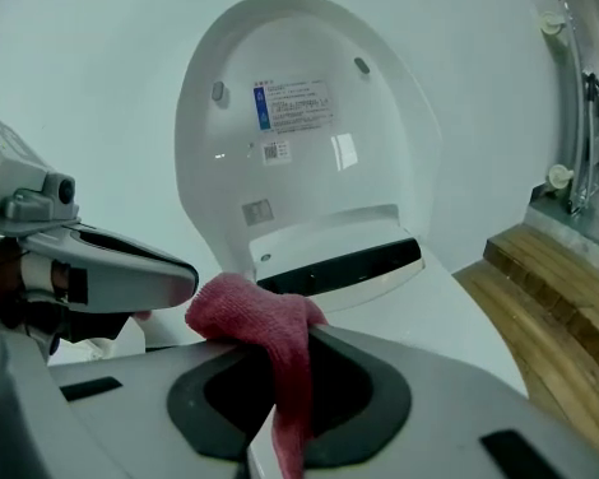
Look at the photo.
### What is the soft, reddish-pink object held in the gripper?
A cloth

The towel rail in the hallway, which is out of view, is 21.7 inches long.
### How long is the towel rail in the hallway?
21.7 inches

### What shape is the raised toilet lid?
Oval

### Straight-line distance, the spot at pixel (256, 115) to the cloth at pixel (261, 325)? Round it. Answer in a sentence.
Going straight from the spot at pixel (256, 115) to the cloth at pixel (261, 325) covers 0.34 m.

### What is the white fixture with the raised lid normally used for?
Going to the bathroom

